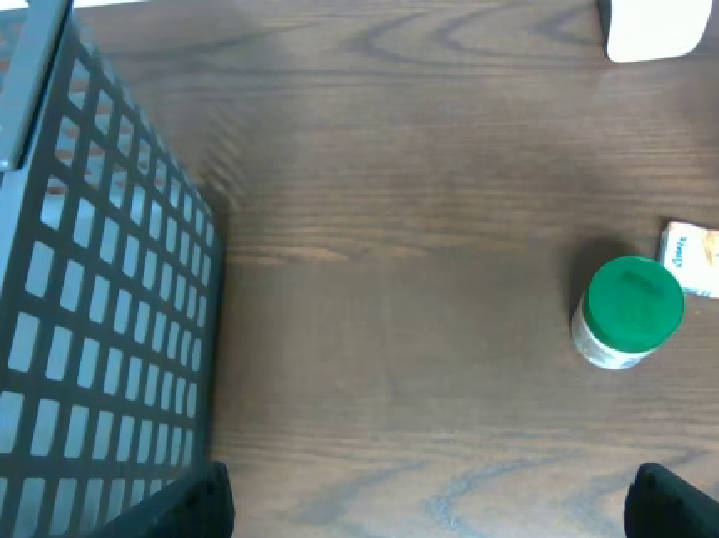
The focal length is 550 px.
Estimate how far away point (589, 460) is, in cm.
42.4
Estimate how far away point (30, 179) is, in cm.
23.1
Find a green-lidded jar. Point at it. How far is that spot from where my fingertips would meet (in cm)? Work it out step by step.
Where the fingertips would meet: pixel (420, 493), depth ≈ 9.5 cm
Green-lidded jar: pixel (631, 308), depth ≈ 37.1 cm
Forward = object depth − fingertip depth = 37.1 − 9.5 = 27.6 cm
Right of the fingertips ≈ 14.2 cm
Down from the fingertips ≈ -2.9 cm
Distance = √(forward² + right² + down²) = √(27.6² + 14.2² + (-2.9)²) = 31.2 cm
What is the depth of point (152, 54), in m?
0.602
